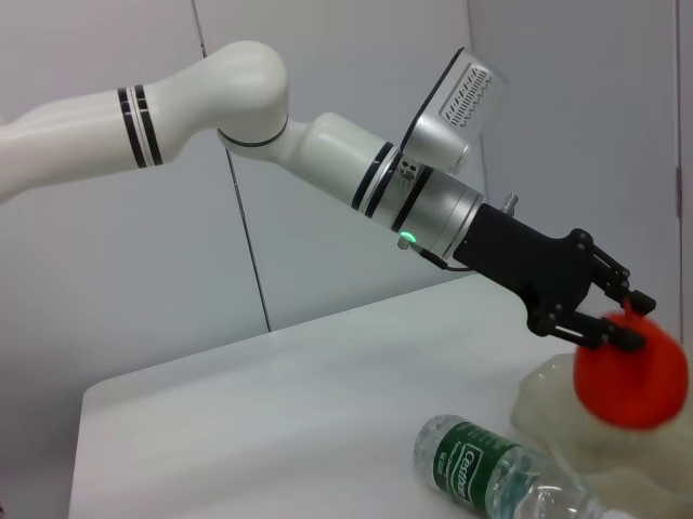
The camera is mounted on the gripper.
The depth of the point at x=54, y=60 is 77.9 cm.
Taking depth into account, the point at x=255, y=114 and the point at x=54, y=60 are 46.8 cm apart.
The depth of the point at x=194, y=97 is 43.4 cm.
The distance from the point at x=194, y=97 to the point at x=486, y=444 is 33.0 cm.
